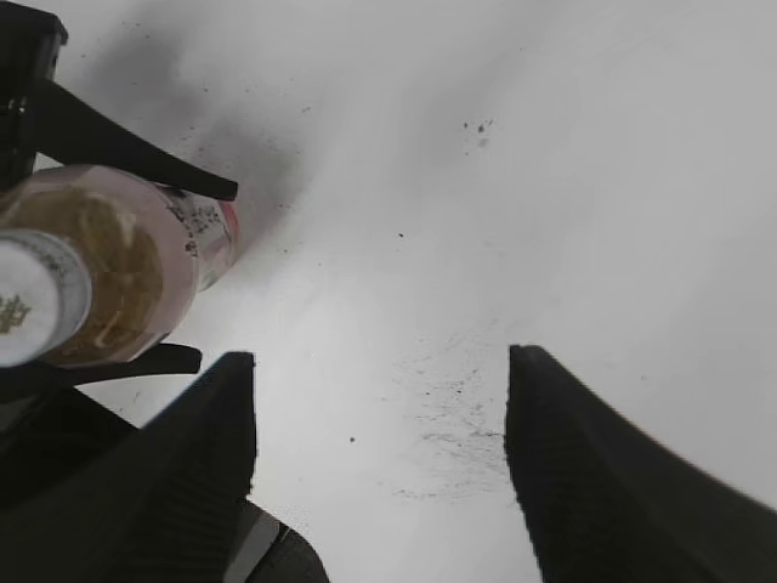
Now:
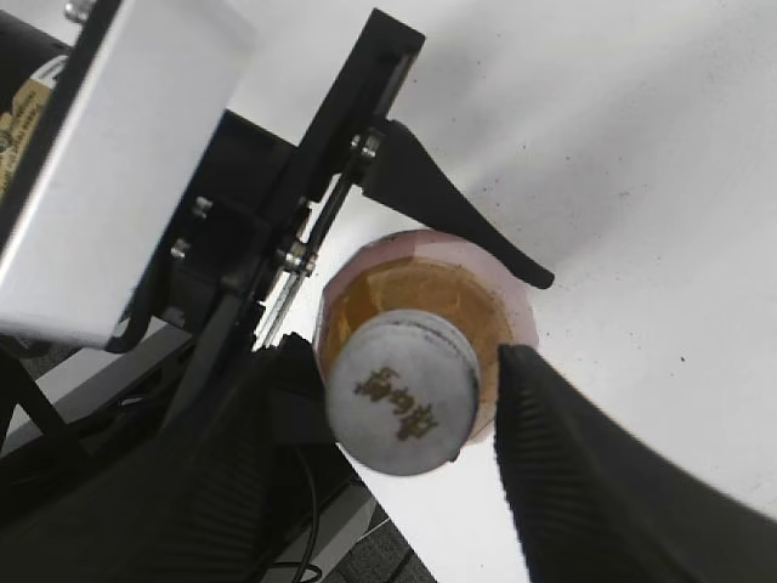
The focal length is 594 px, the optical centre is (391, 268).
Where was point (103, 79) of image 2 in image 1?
out of view
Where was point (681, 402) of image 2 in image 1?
[411, 277]
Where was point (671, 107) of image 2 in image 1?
[318, 29]
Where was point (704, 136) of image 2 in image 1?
[352, 47]
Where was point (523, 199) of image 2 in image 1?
[223, 142]
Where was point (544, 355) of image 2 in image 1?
[289, 275]
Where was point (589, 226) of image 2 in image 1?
[287, 150]
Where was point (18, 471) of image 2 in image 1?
out of view
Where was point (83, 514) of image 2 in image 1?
on the gripper
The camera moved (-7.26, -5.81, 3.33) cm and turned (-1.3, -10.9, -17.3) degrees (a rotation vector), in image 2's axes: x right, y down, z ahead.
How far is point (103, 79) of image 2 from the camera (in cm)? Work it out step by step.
In image 1: out of view, so can't triangulate
Estimated depth ≈ 10.0 cm
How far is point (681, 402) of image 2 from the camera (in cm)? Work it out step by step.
In image 1: (411, 277)
Lens distortion: small
Corrected for the turn = (411, 277) rotated by (1.3, 10.9, 17.3) degrees = (523, 287)
Shift in x = 523 − 681 = -158 px
Pixels from centre = 523 − 391 = 132 px
Depth = (focal length × move right − pixels from centre × move ahead) / shift = (594 × (-7.26) − 132 × 3.33) / (-158) = (-4312.44 − 439.56) / (-158) = -4752 / (-158) = 30.1 cm
